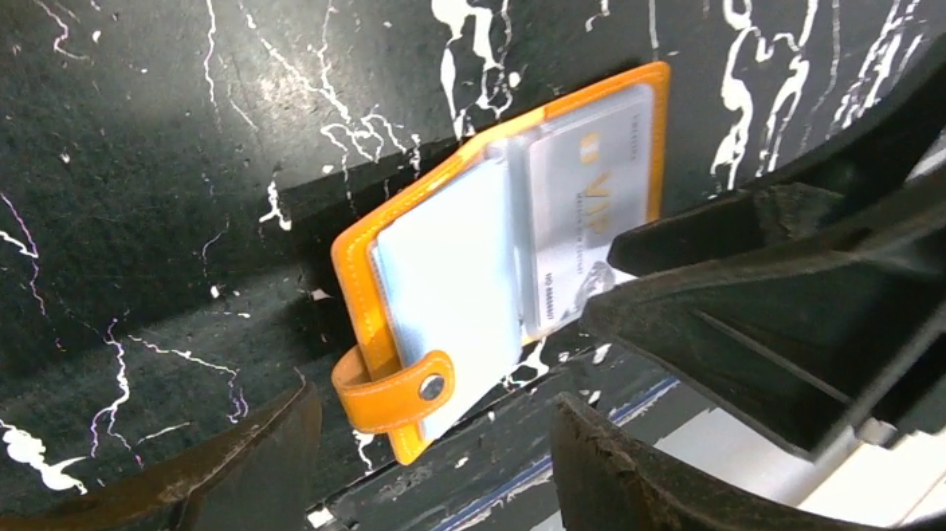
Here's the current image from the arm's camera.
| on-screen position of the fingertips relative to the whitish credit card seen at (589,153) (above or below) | Below. |
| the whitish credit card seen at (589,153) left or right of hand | Right. |
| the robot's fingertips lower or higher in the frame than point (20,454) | Higher. |
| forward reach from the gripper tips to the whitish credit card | 10.4 cm. |
